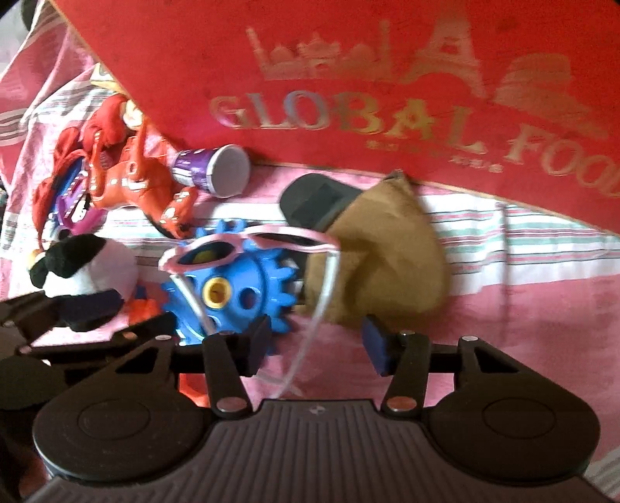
- point column 150, row 277-point column 282, row 96 closer to camera: Point column 282, row 96.
- point column 300, row 205 camera range: 242 millimetres.
- Euclidean point column 295, row 260–point column 385, row 165: 104 millimetres.
- dist point column 282, row 96 to point column 371, row 377: 202 millimetres.
- direct distance point column 150, row 277–point column 300, row 205: 162 millimetres.
- point column 302, row 291 z distance from camera: 212 millimetres.
- range to point column 371, row 377: 186 millimetres.
- measured depth of point column 385, row 165: 217 millimetres.
